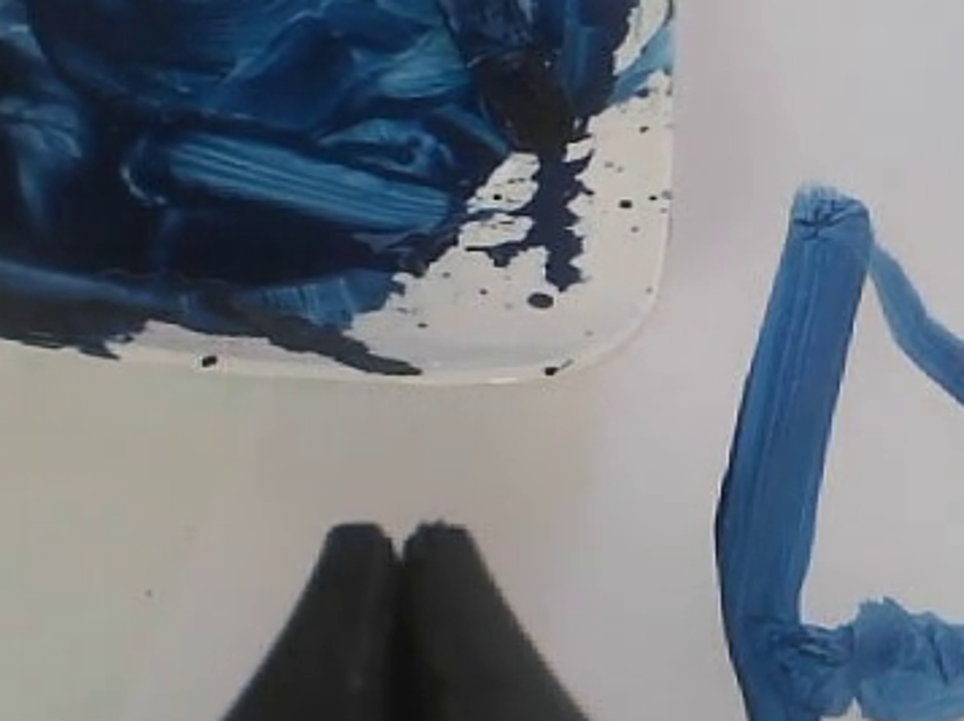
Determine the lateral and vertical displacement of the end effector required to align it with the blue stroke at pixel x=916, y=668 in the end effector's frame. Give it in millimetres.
Shift 110 mm right and 106 mm down.

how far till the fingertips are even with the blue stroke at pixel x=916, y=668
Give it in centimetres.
About 13.4 cm along the axis.

